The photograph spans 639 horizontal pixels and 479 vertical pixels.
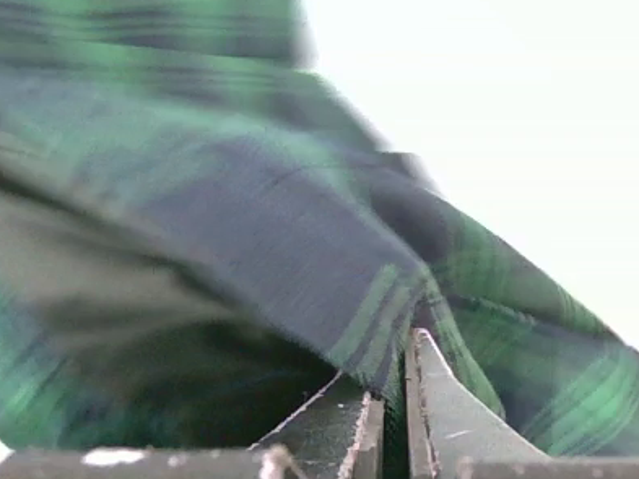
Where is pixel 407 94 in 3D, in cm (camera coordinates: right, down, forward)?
(6.8, -11.3, 49.0)

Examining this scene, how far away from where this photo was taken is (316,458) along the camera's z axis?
0.074m

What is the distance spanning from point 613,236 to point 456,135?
13.7cm

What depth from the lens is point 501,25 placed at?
47.7 cm

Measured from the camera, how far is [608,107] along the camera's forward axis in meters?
0.437

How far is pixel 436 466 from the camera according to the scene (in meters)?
0.069

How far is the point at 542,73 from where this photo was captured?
1.504ft

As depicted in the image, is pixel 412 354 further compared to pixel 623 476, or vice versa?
pixel 412 354

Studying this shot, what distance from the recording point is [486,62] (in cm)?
47.4

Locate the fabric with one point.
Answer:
(200, 197)

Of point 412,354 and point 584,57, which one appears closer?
point 412,354

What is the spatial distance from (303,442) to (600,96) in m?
0.435

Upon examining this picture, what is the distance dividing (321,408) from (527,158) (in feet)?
1.297

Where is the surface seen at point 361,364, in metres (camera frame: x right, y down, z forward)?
(0.007, 0.022, 0.113)

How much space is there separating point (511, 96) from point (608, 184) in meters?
0.098

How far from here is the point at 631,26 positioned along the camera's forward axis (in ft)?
1.452

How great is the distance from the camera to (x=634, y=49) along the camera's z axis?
0.439m
